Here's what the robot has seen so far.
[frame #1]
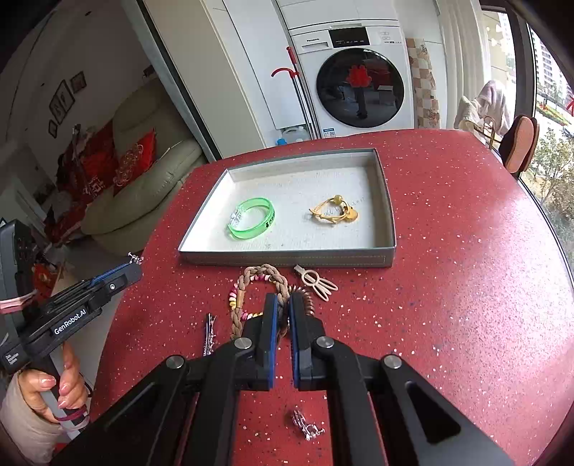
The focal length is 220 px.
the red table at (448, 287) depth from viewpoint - 187 mm
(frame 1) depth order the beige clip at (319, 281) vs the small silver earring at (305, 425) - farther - The beige clip
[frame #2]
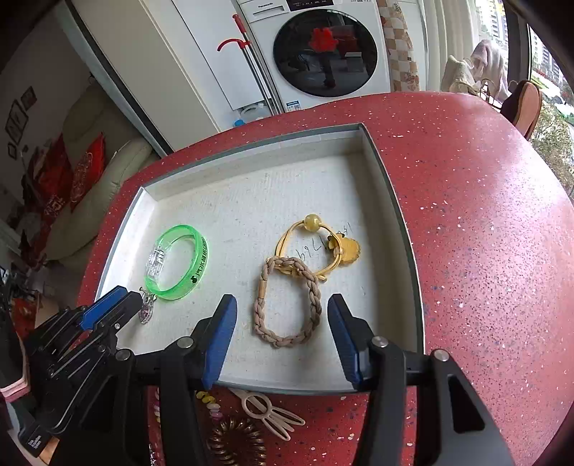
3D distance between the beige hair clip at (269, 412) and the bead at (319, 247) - 123 mm
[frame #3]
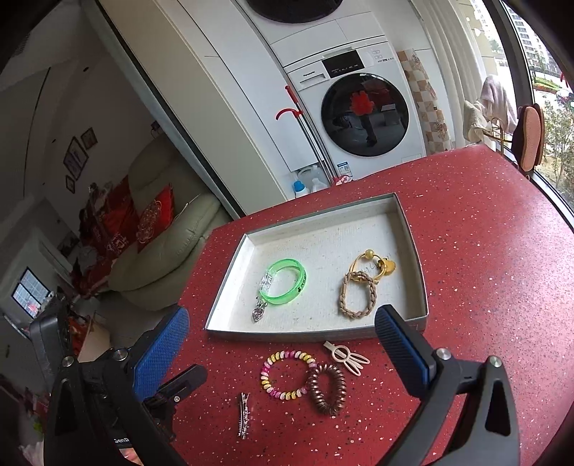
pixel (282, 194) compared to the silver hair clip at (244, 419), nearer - The silver hair clip at (244, 419)
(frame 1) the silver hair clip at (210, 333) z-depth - 238 mm
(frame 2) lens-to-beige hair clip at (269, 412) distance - 112 mm
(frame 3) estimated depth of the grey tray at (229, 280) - 371 mm
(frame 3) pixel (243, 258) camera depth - 415 mm
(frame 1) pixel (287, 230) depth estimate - 307 mm
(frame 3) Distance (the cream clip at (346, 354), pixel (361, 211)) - 226 mm
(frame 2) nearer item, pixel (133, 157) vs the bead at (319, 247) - The bead at (319, 247)
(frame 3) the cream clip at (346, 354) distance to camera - 213 mm
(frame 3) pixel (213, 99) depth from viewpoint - 791 mm
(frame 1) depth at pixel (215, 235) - 354 mm
